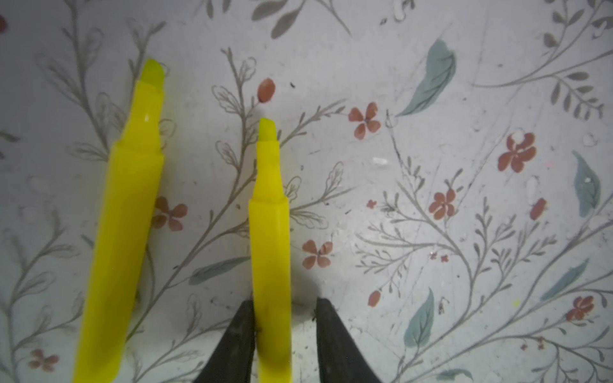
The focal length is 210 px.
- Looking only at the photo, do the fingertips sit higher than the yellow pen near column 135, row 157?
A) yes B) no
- B)
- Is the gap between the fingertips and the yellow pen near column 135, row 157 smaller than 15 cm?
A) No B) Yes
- B)
